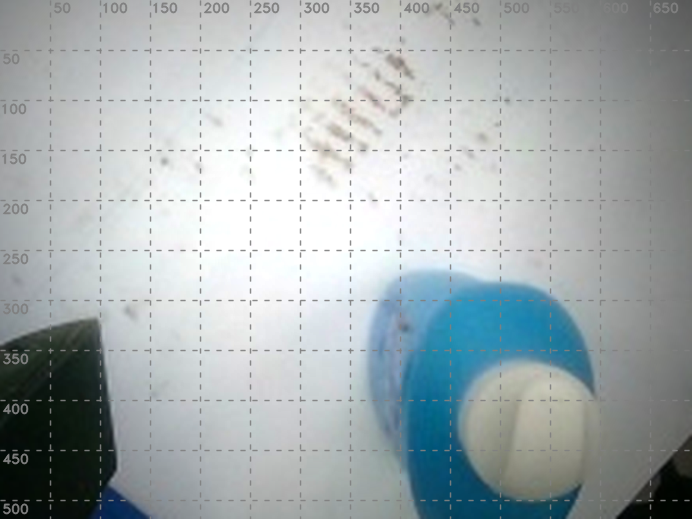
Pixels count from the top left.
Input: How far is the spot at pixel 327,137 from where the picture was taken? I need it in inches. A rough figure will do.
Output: 14 inches
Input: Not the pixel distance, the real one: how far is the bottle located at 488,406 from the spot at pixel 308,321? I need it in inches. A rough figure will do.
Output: 8 inches
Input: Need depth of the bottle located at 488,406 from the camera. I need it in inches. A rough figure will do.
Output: 6 inches
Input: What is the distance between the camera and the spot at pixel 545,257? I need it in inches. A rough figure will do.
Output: 14 inches
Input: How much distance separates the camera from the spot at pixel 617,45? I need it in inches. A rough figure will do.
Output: 14 inches
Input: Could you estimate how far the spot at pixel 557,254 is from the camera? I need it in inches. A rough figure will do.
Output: 14 inches
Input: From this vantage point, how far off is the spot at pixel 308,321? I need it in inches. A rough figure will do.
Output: 14 inches
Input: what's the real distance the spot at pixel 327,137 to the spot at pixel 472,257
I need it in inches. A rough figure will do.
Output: 4 inches
